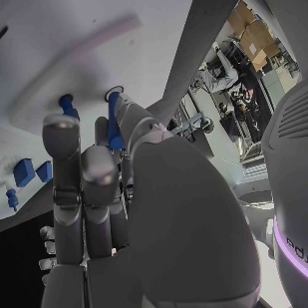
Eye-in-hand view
Q: Any idea how far the surface at 260,176 is from the surface at 167,87?
(A) 507 millimetres (B) 988 millimetres (C) 3759 millimetres (D) 1927 millimetres
A: (C) 3759 millimetres
Q: What depth would a depth sensor at the camera report for the surface at 182,89?
(A) 60 millimetres (B) 282 millimetres (C) 130 millimetres
A: (B) 282 millimetres
Q: depth check: the surface at 167,87 vs the surface at 166,101, which is farther
(A) the surface at 166,101 (B) the surface at 167,87
A: (A) the surface at 166,101
